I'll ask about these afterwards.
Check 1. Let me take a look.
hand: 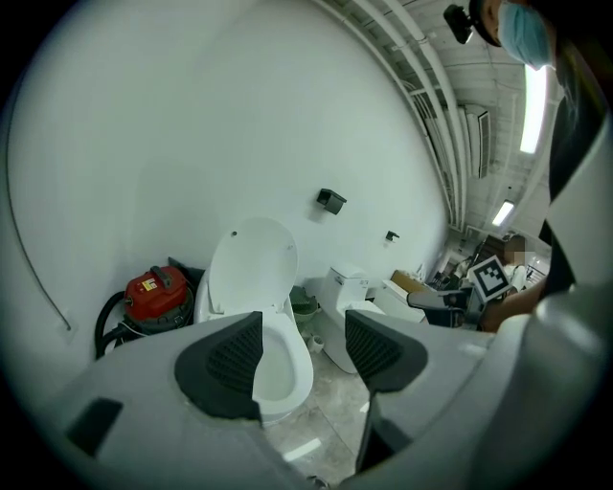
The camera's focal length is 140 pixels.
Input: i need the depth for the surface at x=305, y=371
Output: 16.1 in
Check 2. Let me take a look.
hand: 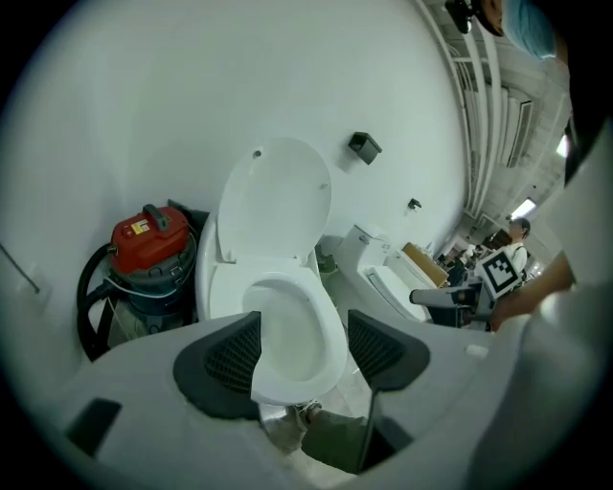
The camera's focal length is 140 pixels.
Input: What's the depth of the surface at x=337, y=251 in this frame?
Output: 41.2 in
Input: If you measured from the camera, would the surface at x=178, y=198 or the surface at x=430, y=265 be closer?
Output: the surface at x=178, y=198
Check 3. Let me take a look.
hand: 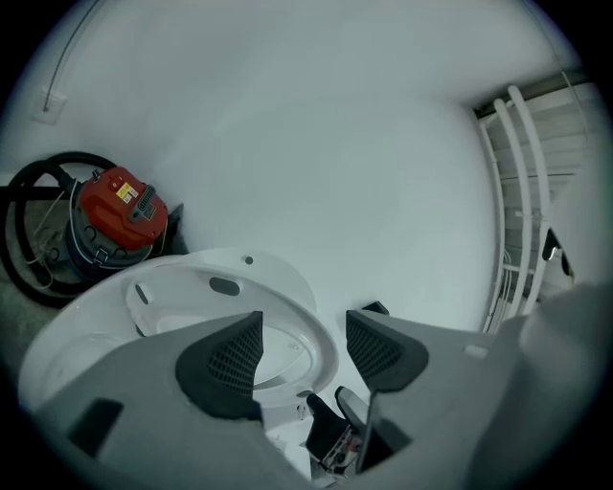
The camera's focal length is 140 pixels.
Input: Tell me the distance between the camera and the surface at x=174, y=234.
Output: 18.0 in
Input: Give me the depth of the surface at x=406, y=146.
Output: 23.0 in
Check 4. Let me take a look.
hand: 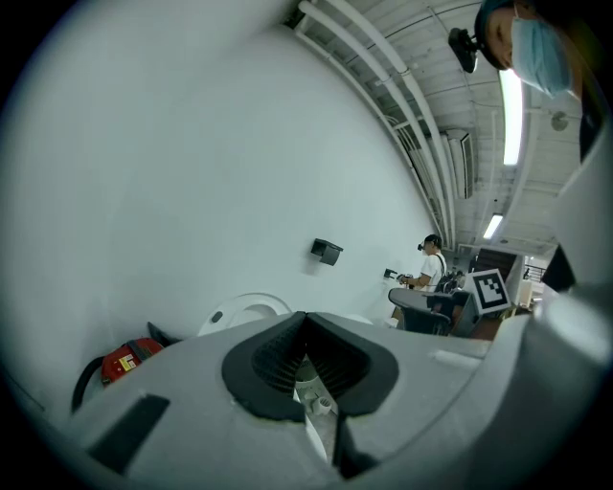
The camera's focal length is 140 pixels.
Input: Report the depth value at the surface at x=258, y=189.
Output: 27.5 in
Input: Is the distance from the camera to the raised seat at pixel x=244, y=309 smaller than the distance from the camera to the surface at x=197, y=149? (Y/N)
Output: Y
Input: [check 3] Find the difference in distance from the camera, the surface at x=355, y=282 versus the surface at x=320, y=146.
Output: 4.1 in
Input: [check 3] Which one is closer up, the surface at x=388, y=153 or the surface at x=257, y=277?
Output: the surface at x=257, y=277
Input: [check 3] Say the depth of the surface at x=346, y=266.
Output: 25.4 in
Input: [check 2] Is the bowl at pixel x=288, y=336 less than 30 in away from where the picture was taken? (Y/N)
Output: Y
